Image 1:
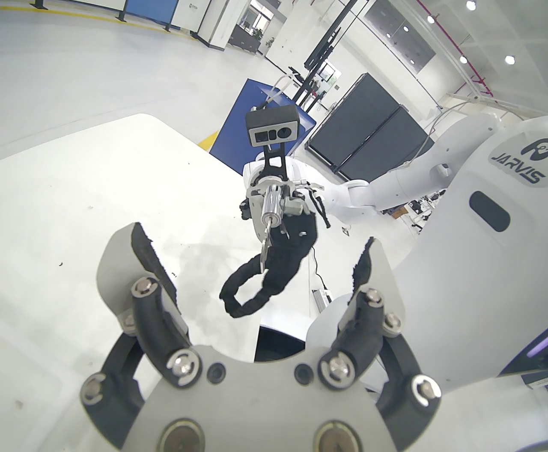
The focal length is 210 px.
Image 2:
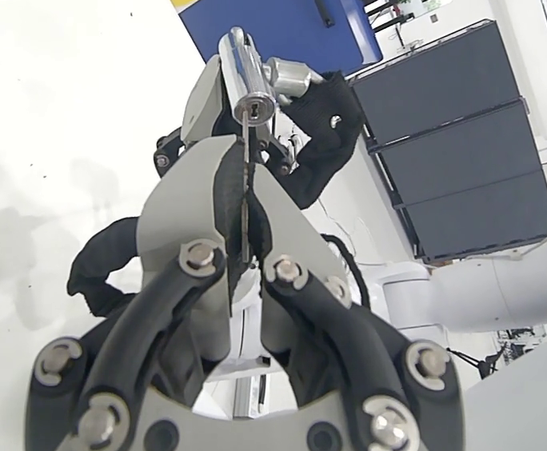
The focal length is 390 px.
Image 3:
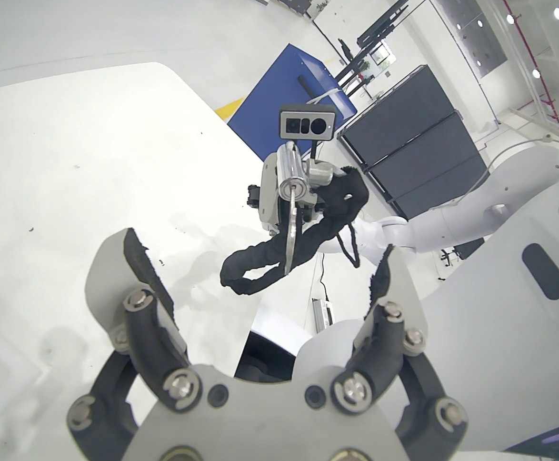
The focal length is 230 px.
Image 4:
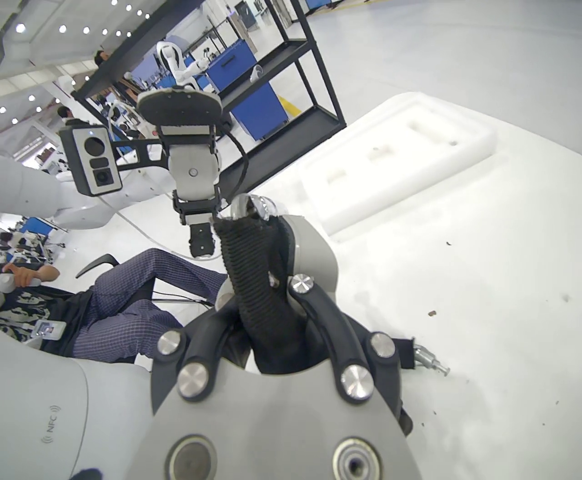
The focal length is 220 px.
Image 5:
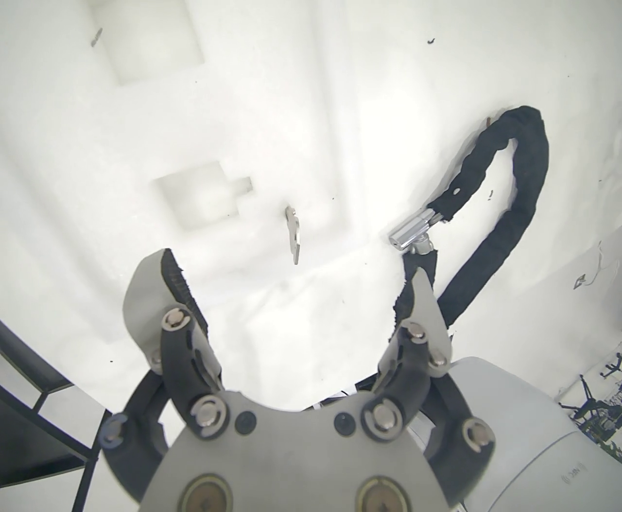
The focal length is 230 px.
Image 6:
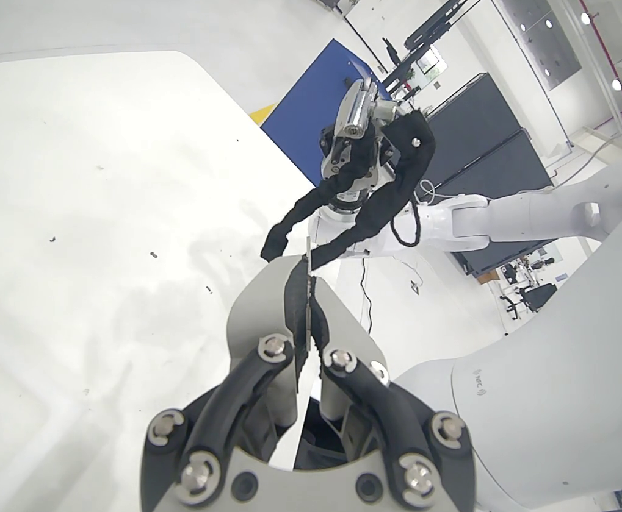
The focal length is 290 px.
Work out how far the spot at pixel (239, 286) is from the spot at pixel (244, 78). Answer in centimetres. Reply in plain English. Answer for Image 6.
249.4cm or so.

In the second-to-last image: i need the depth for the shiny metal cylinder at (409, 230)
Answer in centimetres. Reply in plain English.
22.9cm from the camera.

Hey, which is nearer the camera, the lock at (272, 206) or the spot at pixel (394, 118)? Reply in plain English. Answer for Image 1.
The closer one is the lock at (272, 206).

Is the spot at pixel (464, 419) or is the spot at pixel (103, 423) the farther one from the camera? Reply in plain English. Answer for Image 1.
It's the spot at pixel (464, 419).

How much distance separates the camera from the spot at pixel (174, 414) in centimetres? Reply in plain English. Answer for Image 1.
4.8cm or so.

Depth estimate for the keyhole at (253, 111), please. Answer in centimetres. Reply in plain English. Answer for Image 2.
Approximately 14.4cm.

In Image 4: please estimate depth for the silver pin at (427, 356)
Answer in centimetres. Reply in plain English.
23.1cm or so.

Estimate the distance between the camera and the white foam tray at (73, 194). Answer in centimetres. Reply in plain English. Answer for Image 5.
14.2cm from the camera.

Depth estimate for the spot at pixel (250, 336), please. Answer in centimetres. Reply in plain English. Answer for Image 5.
23.6cm, roughly.

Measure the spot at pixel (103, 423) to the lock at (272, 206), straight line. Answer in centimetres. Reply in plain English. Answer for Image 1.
My estimate is 18.0cm.

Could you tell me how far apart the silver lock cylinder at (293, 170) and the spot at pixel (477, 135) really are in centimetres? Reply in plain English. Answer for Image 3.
My estimate is 720.4cm.

